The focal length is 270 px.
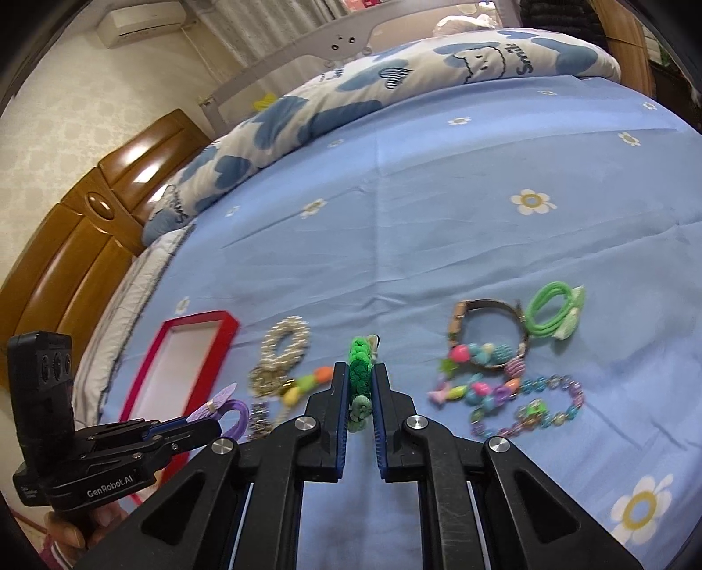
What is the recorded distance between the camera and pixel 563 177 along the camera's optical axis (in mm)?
233

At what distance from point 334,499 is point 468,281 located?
0.663ft

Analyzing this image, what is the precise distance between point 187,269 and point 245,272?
11.39 inches

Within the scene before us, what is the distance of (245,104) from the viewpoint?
122.9cm

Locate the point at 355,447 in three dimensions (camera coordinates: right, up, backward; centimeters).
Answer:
(-0.1, -10.4, -17.3)

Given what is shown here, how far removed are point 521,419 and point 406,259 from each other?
18.4cm

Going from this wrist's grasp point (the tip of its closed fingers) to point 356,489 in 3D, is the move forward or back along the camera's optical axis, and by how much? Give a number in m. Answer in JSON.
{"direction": "forward", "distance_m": 0.021}

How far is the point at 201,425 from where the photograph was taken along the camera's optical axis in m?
0.150

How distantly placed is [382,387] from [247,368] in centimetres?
22.3

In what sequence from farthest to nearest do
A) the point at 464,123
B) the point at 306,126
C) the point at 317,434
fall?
the point at 306,126 → the point at 464,123 → the point at 317,434

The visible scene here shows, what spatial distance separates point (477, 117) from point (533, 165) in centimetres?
23.9

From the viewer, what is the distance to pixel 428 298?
0.228 meters

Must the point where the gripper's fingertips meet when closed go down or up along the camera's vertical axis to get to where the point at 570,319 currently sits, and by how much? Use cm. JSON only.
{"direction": "up", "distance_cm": 2.4}

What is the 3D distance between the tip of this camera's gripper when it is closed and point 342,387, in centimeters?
3.1

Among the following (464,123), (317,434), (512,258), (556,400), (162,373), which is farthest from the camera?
(464,123)

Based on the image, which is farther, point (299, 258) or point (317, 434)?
point (299, 258)

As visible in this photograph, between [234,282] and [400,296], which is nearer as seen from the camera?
[400,296]

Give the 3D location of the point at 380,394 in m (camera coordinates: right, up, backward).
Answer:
(0.008, -0.034, -0.093)

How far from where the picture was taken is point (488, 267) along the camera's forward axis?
0.714ft

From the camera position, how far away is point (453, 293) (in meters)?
0.220

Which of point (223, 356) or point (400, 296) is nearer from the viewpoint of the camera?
point (400, 296)

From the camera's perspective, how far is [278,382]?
23.8 centimetres

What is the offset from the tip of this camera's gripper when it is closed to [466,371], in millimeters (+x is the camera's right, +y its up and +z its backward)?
(73, -11, -39)

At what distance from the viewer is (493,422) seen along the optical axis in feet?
0.469

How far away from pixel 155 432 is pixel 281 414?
112mm

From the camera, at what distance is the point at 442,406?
0.167 meters

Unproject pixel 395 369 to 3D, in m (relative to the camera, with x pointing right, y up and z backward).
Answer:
(0.029, -0.052, -0.201)
